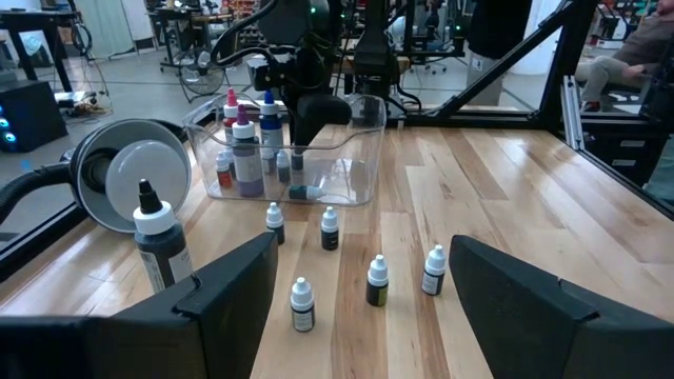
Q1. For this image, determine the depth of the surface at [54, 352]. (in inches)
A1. I'd say 1.3 inches.

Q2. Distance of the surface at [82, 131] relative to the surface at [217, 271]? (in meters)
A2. I get 4.457 meters.

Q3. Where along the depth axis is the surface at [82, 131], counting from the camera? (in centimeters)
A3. Roughly 356.7 centimeters.

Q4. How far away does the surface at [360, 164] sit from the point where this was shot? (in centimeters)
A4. 40.4 centimeters from the camera.

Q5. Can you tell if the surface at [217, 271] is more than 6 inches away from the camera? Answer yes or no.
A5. no

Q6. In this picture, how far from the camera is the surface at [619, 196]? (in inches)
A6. The camera is 18.6 inches from the surface at [619, 196].

